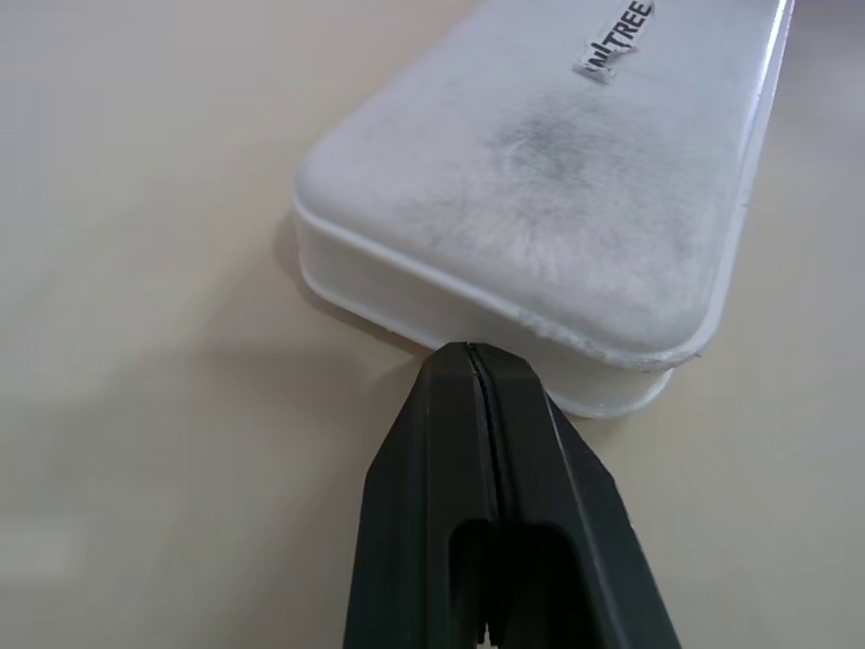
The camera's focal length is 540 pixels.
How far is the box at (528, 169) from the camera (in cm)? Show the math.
True span ≈ 8.0 cm
Edge pixels: (340, 125), (744, 221)
Apparent span = √((744 − 340)² + (221 − 125)²) = 415 px
Distance from the camera = focal length × true span / apparent span = 540 × 8.0 / 415 = 10.4 cm
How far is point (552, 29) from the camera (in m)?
0.13
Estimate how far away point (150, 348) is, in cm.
10.7
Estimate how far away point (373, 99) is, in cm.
10.9
